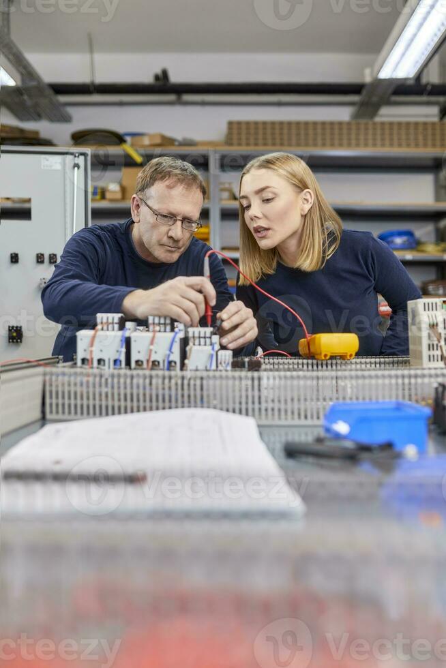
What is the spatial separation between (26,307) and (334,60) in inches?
138

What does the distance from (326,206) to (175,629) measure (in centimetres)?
162

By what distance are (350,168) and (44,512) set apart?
15.0ft

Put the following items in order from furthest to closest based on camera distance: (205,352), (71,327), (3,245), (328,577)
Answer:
1. (3,245)
2. (71,327)
3. (205,352)
4. (328,577)

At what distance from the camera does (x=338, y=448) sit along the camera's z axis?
0.54 metres

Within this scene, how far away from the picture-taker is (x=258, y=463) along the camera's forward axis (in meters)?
0.48

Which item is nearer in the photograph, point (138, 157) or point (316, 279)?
point (316, 279)

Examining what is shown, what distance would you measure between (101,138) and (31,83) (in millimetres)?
611

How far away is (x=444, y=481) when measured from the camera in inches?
18.4

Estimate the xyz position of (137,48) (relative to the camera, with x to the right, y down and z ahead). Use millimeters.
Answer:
(-747, -2492, 4434)

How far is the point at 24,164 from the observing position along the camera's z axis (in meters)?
3.21

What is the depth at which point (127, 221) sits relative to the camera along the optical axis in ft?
5.97

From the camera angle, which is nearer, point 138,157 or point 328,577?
point 328,577

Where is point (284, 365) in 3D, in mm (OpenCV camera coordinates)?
(131, 68, 1089)

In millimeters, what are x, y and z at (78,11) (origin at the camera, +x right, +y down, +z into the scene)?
(-1070, -2396, 3768)

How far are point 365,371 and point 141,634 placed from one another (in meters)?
0.56

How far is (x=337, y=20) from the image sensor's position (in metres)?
3.95

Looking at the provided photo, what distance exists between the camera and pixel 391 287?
1.69 m

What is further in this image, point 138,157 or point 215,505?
point 138,157

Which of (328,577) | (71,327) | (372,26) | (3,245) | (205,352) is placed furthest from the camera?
(372,26)

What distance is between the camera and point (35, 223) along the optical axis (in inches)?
128

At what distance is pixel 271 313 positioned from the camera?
1.68 meters

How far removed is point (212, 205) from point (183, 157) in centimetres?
52
